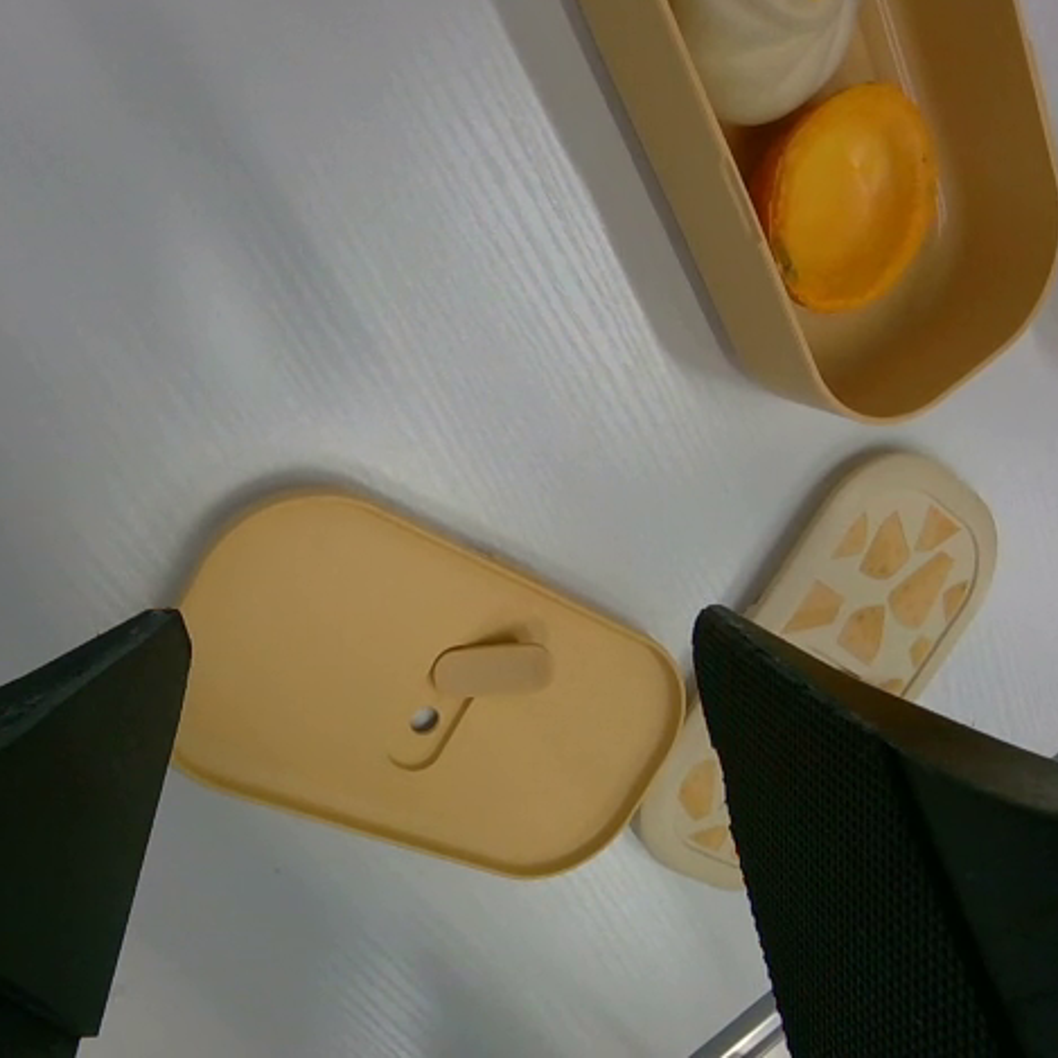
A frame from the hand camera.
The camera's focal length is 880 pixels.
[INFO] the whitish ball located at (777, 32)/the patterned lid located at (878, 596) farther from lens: the patterned lid
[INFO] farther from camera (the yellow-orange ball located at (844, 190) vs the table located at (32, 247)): the yellow-orange ball
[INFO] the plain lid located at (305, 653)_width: 10.4 centimetres
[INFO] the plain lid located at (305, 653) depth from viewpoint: 27.0 centimetres
